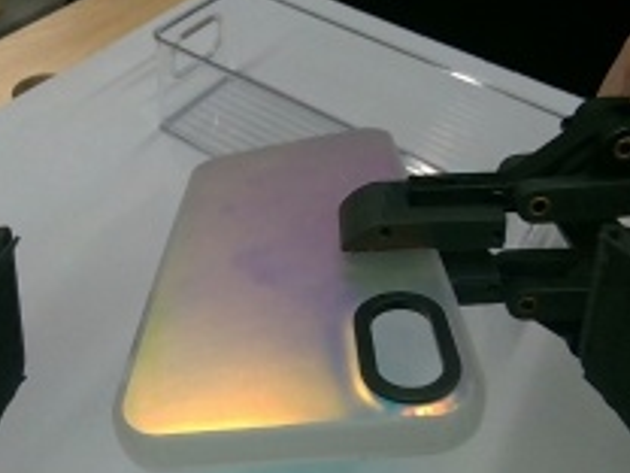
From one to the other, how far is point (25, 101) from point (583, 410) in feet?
1.303

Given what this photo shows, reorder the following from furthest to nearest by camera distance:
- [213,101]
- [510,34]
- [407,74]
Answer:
[510,34] → [407,74] → [213,101]

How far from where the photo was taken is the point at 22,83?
490 mm

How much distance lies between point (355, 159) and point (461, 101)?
31.1cm

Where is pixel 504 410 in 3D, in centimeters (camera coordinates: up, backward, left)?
(-8.7, -34.4, -9.3)

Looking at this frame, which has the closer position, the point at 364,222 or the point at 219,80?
the point at 364,222

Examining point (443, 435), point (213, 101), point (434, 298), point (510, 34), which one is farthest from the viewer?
point (510, 34)

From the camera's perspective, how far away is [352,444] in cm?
12.5

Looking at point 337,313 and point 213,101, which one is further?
point 213,101

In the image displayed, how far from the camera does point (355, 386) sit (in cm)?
12.8

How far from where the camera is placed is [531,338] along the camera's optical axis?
1.238 ft

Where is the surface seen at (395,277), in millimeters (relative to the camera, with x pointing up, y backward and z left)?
(-10, -162, -19)

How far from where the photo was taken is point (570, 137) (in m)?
0.162

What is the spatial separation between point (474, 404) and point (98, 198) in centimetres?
31.8

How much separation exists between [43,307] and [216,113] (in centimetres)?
19.5

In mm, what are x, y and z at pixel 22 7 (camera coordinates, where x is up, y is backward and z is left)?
(590, -1595, 751)

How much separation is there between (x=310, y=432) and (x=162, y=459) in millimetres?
31

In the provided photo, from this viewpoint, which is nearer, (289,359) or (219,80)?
(289,359)

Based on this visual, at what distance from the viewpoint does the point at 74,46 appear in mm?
534

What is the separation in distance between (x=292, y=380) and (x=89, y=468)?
19.3cm

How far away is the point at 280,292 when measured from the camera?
0.164m

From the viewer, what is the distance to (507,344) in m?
0.372

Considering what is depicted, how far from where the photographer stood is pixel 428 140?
48.0 centimetres
